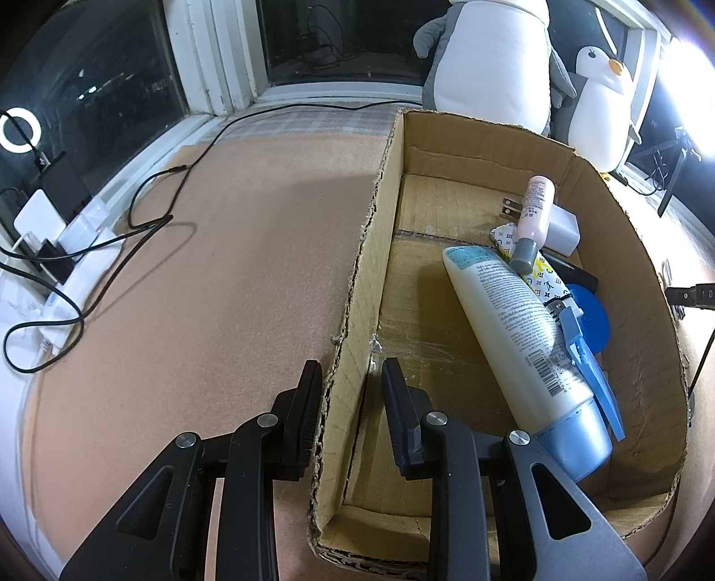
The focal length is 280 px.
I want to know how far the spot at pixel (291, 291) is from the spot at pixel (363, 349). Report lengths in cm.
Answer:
7.1 centimeters
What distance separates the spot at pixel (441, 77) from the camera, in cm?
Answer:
Depth: 23.8 centimeters.
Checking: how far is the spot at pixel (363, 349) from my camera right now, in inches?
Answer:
4.3 inches or so.
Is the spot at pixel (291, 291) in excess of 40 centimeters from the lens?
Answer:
No
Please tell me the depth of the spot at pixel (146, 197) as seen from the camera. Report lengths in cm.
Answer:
That's 23.9 centimeters.
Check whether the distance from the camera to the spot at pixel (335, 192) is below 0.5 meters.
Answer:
Yes
